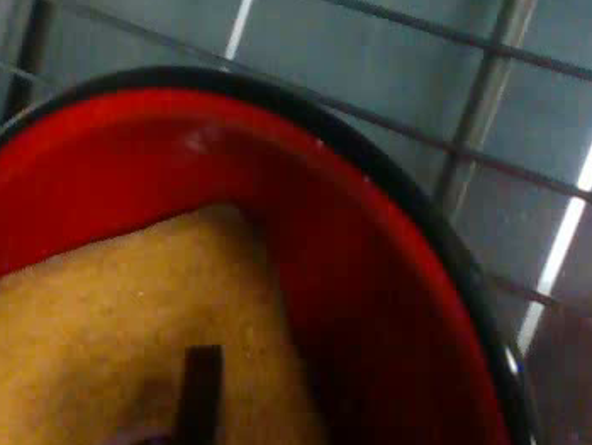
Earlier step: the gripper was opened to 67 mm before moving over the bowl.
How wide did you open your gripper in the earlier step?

67 mm

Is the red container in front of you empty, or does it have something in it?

It has something in it.

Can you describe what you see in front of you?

A round container with a red inside and a black rim holds a tan, flat-looking item with a corner showing. It sits by a grid of thin metal bars over a grey surface with bright streaks of light. A small dark shape juts in at the bottom of the view.

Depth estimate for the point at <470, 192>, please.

Close to 30.8 centimeters.

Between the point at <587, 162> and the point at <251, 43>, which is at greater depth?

Looks like the point at <251, 43>.

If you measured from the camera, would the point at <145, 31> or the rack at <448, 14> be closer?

The rack at <448, 14> is nearer.

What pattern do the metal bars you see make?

The thin bars cross each other to form an open grid.

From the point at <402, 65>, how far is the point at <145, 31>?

~10.4 centimeters

